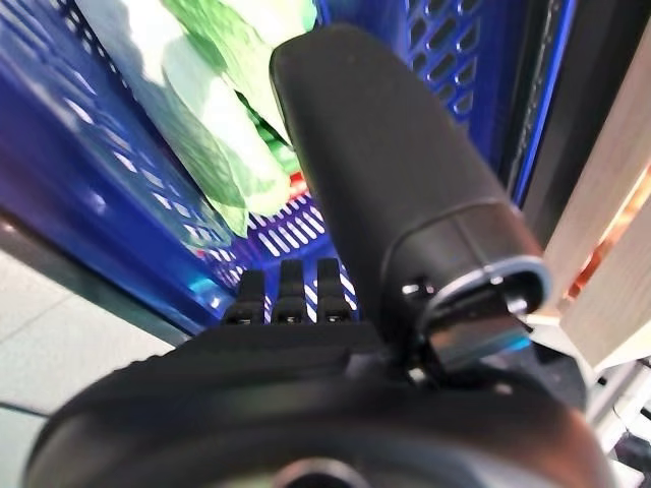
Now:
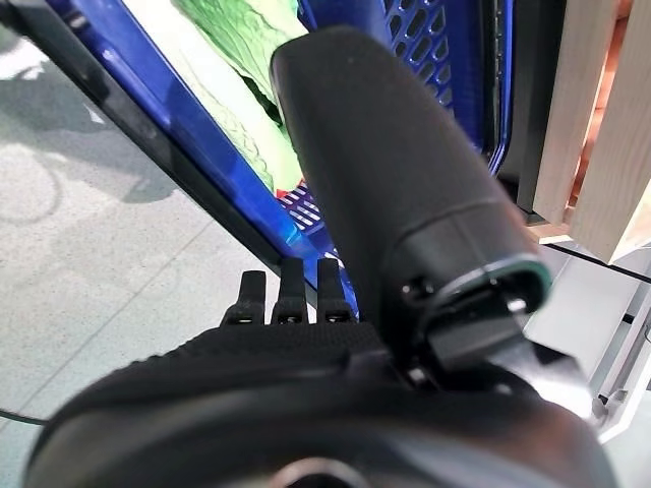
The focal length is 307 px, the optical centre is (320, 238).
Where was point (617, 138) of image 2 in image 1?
[641, 250]
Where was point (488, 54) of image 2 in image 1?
[517, 121]
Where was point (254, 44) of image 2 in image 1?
[244, 57]
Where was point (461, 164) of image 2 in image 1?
on the gripper
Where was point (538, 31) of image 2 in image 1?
[581, 106]
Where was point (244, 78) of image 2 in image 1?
[234, 90]
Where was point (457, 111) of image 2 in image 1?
hidden
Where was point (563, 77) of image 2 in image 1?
[596, 164]
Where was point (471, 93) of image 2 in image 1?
[489, 155]
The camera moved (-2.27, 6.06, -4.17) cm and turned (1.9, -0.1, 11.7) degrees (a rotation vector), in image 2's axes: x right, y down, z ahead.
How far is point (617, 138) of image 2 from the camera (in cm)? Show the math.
Match in image 1: (641, 250)
Lens distortion: small
Without the rotation = (641, 250) rotated by (-1.9, 0.1, -11.7) degrees = (638, 195)
Disparity in y = 195 − 138 = 57 px
Pixels from centre = 195 − 238 = -43 px
Depth = (focal length × move down − pixels from centre × move ahead) / disparity = (307 × 6.06 − (-43) × (-4.17)) / 57 = (1860.42 − 179.31) / 57 = 1681.11 / 57 = 29.5 cm
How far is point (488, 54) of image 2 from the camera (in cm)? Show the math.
Match in image 1: (517, 121)
Lens distortion: small
Without the rotation = (517, 121) rotated by (-1.9, 0.1, -11.7) degrees = (489, 95)
Disparity in y = 95 − 54 = 41 px
Pixels from centre = 95 − 238 = -143 px
Depth = (focal length × move down − pixels from centre × move ahead) / disparity = (307 × 6.06 − (-143) × (-4.17)) / 41 = (1860.42 − 596.31) / 41 = 1264.11 / 41 = 30.8 cm
